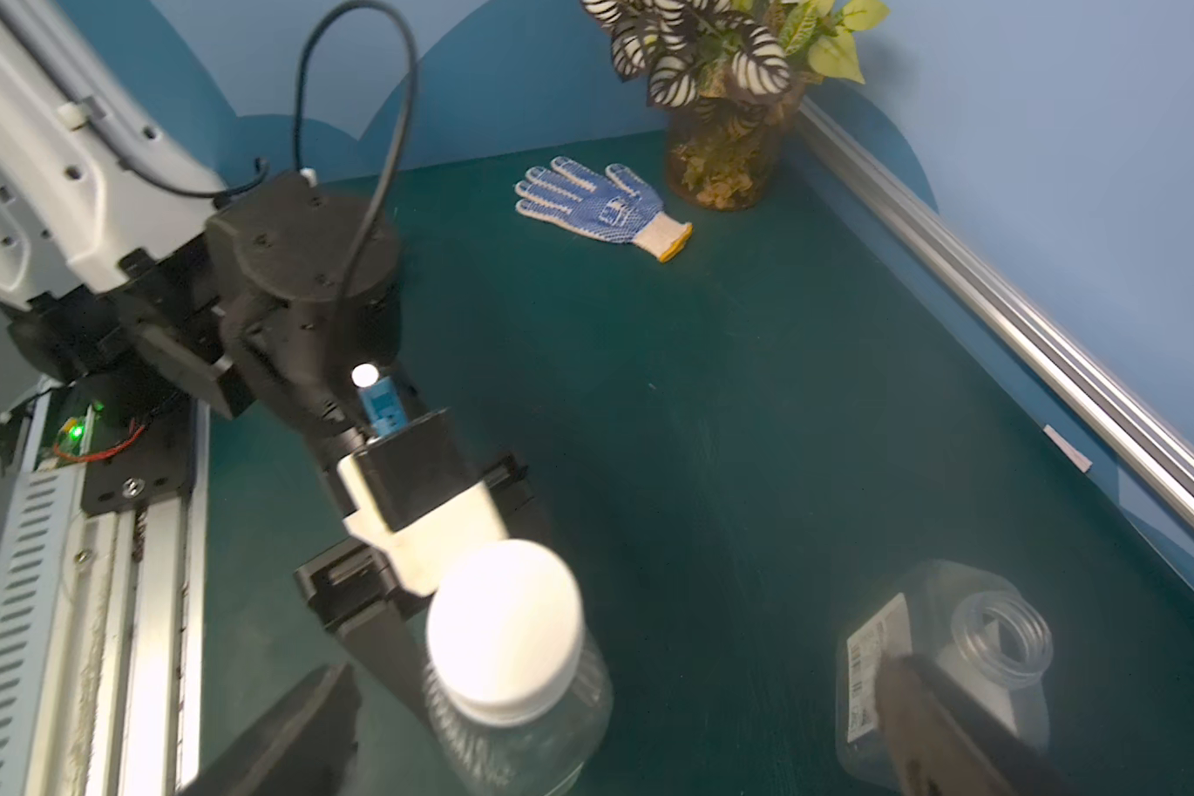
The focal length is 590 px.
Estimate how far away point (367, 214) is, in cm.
22.8
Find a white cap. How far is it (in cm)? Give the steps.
Position in the image: (506, 615)
Edges: (431, 663), (581, 603)
Span in pixels = sqrt((581 - 431)^2 + (663 - 603)^2) = 162 px
Actual span: about 3.8 cm
Distance from the camera = focal length * actual span / span in pixels = 590 * 3.8 / 162 = 13.8 cm
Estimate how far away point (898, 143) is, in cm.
68.3
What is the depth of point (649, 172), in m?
0.804
